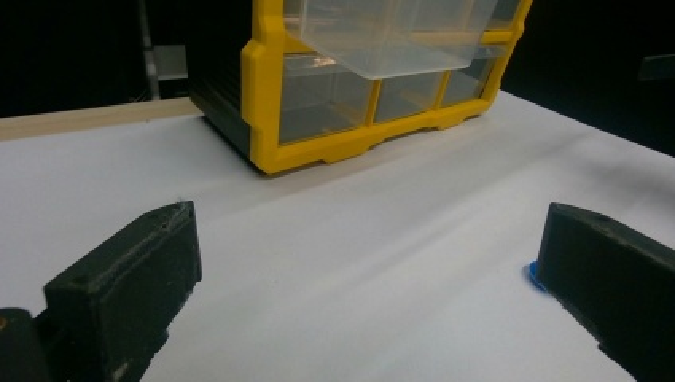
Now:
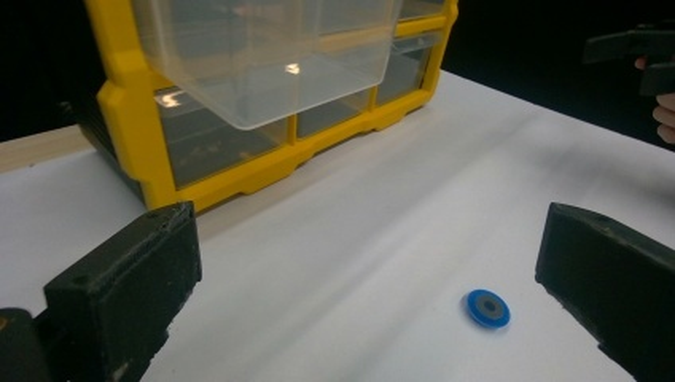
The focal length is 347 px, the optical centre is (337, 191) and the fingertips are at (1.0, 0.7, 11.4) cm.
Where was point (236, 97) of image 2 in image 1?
[354, 55]
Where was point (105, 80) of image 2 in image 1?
[250, 39]
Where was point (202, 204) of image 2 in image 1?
[291, 163]
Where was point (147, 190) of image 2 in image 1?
[256, 140]
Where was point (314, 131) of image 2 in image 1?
[387, 119]
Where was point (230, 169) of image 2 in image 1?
[318, 137]
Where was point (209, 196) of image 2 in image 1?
[298, 157]
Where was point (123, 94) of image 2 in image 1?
[263, 50]
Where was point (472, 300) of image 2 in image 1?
[533, 268]
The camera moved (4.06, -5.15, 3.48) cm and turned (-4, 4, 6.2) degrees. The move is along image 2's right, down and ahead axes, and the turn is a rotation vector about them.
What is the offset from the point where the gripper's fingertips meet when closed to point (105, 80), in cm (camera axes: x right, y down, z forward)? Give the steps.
In image 1: (250, 39)
Lens distortion: small
Without the rotation = (250, 39) rotated by (4, -4, -6.2) degrees = (202, 18)
Parallax in x = 202 − 105 = 97 px
Pixels from centre = 202 − 337 = -135 px
Depth = (focal length × move right − pixels from centre × move ahead) / parallax = (347 × 4.06 − (-135) × 3.48) / 97 = (1408.82 − (-469.8)) / 97 = 1878.62 / 97 = 19.4 cm
Right of the camera ≈ -13.1 cm
Down from the camera ≈ -6.3 cm
From the fingertips = (right, down, depth) − fingertips = (-13.1, -6.3, 19.4) − (1.0, 0.7, 11.4) = (-14.1, -7.0, 8.0) cm
Between the fingers? no
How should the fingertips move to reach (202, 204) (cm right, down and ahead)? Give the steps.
In image 1: (291, 163)
Lens distortion: small
Without the rotation = (291, 163) rotated by (4, -4, -6.2) degrees = (262, 145)
Parallax in x = 262 − 202 = 60 px
Pixels from centre = 262 − 337 = -75 px
Depth = (focal length × move right − pixels from centre × move ahead) / parallax = (347 × 4.06 − (-75) × 3.48) / 60 = (1408.82 − (-261)) / 60 = 1669.82 / 60 = 27.8 cm
Right of the camera = (x − centre x) × depth / focal length = (202 − 337) × 27.8 / 347 = -10.8 cm
Down from the camera = (y − centre y) × depth / focal length = (204 − 191) × 27.8 / 347 = 1.0 cm
From the fingertips = (right, down, depth) − fingertips = (-10.8, 1.0, 27.8) − (1.0, 0.7, 11.4) = (-11.8, 0.3, 16.4) cm
Between the fingers? no
